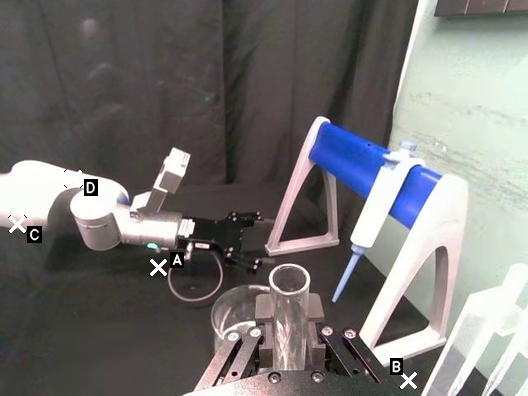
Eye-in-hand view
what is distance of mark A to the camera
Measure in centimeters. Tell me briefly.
I'd say 59.4 cm.
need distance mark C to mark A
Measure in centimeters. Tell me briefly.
Roughly 22.7 cm.
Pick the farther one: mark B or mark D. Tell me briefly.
I think mark D.
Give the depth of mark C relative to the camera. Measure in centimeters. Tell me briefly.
Somewhere near 45.2 cm.
